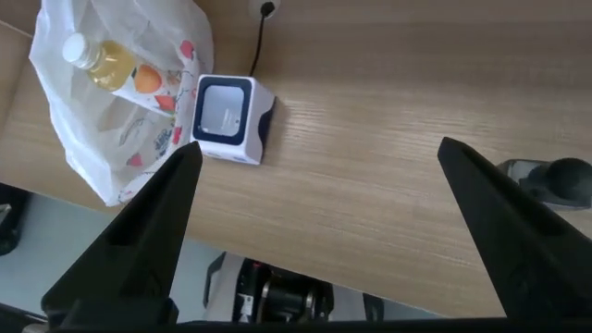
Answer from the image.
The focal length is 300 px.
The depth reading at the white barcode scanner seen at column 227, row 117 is 41.1 cm.
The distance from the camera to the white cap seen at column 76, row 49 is 35.2 cm.
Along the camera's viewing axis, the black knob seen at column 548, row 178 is 22.1 cm out.
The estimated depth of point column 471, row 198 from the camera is 10.1 cm.
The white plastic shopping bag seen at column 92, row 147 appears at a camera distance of 44.8 cm.
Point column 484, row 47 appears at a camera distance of 38.0 cm.
